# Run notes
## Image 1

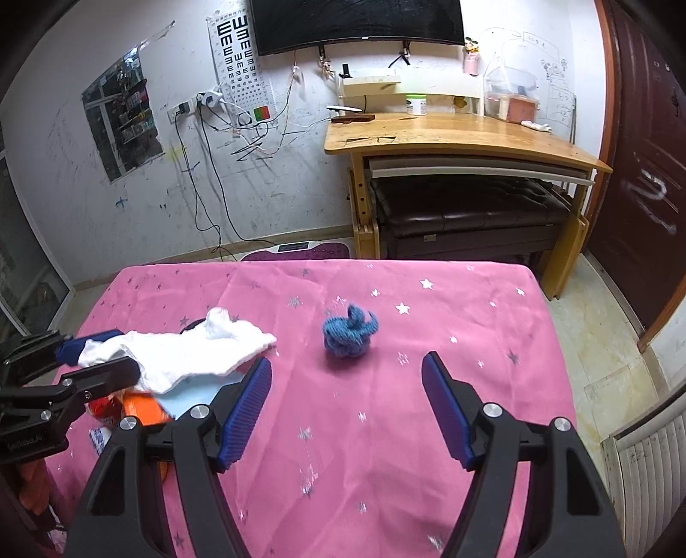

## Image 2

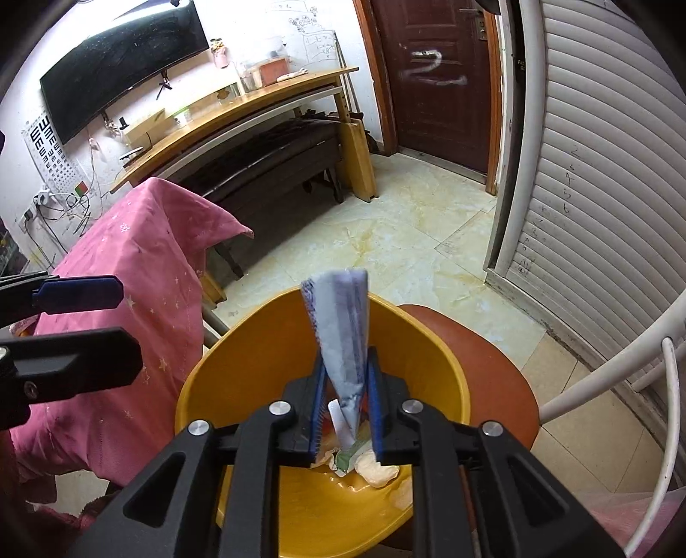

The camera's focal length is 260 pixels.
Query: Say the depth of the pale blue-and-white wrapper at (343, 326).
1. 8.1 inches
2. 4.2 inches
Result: 2
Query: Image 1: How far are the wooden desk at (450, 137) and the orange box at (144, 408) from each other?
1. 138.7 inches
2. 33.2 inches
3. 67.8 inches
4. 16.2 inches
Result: 2
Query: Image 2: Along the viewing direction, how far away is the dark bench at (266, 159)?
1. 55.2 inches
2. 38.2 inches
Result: 2
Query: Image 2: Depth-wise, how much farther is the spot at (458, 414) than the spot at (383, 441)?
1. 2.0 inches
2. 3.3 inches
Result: 2
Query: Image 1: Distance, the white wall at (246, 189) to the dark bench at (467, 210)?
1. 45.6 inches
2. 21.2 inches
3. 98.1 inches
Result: 1
